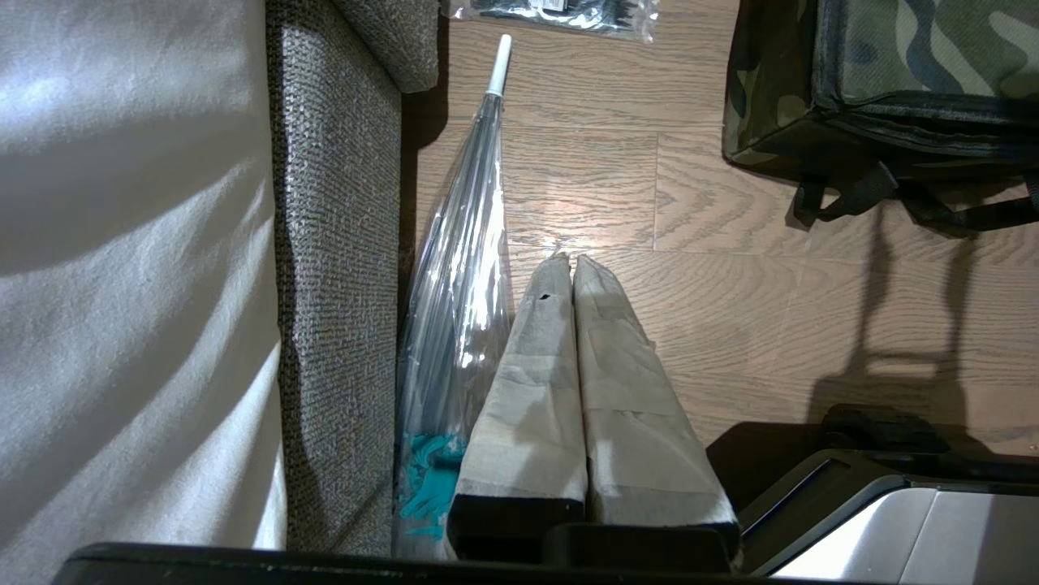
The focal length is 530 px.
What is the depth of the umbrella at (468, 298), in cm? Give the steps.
True size ≈ 10.2 cm
Edges: (411, 288), (507, 306)
Size in pixels = √((507 − 411)² + (306 − 288)²) = 98 px
Depth = focal length × true size ÷ size in pixels = 530 × 10.2 ÷ 98 = 55.2 cm
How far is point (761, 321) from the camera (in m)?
0.579
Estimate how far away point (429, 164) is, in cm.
59.1
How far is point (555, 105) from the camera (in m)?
0.585
